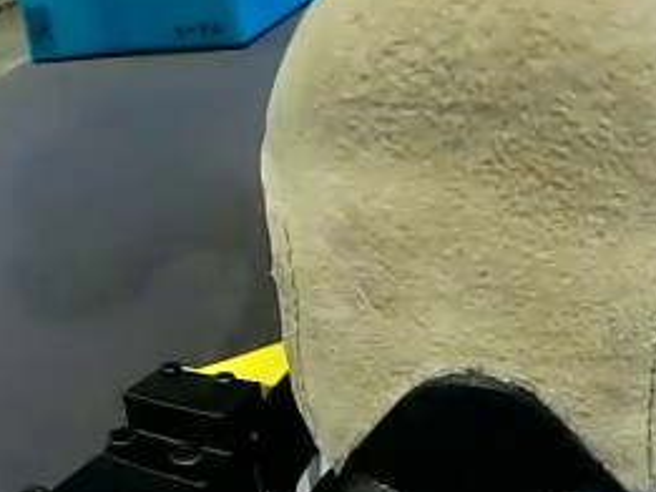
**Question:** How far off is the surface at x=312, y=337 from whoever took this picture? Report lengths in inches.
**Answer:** 3.1 inches

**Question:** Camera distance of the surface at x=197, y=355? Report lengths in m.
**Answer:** 0.169 meters

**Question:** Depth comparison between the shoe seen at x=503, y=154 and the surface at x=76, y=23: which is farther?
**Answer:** the surface at x=76, y=23

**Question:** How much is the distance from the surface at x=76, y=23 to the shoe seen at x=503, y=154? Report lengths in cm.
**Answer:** 53.9 centimeters

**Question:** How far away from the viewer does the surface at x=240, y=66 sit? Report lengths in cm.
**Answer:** 38.8 centimeters

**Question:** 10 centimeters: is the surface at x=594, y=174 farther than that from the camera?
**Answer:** no

